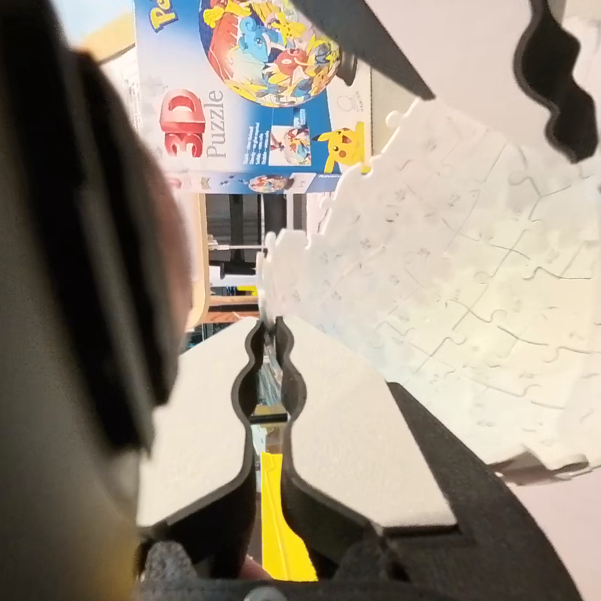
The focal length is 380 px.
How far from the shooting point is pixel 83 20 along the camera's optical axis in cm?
407.2

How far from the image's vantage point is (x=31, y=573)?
0.030 meters

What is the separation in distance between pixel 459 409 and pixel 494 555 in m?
0.108

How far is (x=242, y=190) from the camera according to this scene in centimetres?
36.2

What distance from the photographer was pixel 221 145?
0.323m

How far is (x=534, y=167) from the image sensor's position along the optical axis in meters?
0.159

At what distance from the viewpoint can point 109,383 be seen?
41mm

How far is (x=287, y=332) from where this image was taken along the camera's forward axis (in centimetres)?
11.3

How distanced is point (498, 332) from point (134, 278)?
163 millimetres

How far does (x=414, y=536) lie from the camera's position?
5.9cm

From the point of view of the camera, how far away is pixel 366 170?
0.567 ft

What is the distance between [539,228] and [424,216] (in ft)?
0.143

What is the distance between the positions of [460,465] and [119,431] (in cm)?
6.3

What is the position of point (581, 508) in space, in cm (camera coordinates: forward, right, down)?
(15.1, 11.2, 8.5)

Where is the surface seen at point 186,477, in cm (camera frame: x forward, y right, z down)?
(6.5, -2.2, 3.3)

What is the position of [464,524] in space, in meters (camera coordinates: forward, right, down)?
(0.061, 0.027, 0.038)
